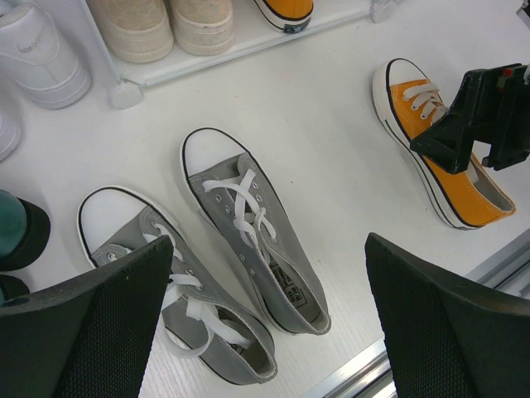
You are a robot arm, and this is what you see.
In the camera's view, shifting the gripper which way, left or right, would widen the sideways gap to the cream fabric shoe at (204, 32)?
Right.
If the gripper moved sideways into the cream fabric shoe, which side of the gripper, left or right, would lead into the contact, as the camera sees it?
Left.
